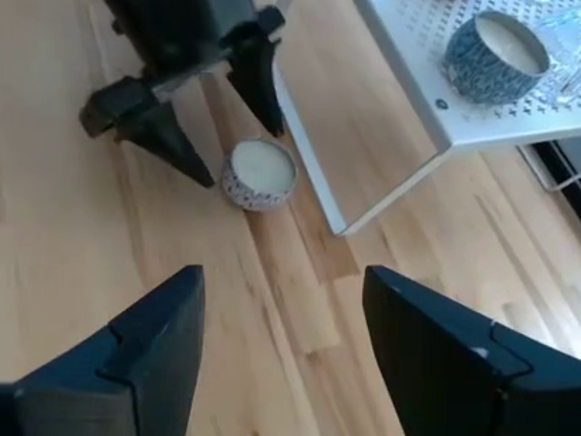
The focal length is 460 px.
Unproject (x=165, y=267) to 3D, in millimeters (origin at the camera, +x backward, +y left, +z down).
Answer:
(-346, 96, 38)

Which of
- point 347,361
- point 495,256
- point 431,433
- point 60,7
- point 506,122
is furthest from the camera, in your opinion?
point 495,256

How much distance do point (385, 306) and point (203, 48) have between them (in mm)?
282

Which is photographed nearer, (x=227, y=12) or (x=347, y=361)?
(x=227, y=12)

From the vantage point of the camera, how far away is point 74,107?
0.375 metres

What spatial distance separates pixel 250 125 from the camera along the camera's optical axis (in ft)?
1.448

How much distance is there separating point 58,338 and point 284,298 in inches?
6.66

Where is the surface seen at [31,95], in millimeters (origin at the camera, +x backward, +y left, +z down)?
(-364, 217, -102)

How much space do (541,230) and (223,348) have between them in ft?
1.272

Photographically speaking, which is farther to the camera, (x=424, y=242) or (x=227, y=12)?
(x=424, y=242)

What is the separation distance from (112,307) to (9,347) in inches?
2.70

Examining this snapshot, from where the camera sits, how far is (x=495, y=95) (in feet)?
1.009

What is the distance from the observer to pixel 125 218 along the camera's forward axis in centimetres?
35.1

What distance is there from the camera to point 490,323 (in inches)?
3.08

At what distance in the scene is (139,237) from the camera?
0.348 m

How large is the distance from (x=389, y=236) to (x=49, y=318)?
0.982ft

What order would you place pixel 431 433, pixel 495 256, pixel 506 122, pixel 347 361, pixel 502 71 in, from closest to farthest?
pixel 431 433 → pixel 502 71 → pixel 506 122 → pixel 347 361 → pixel 495 256

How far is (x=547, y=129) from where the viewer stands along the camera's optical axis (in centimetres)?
34.2

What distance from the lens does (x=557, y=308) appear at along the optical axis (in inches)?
19.19

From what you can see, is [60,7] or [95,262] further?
[60,7]

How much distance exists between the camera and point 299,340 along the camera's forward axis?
0.363m

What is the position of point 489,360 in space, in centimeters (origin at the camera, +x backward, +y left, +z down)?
(-6.6, -2.7, 1.9)
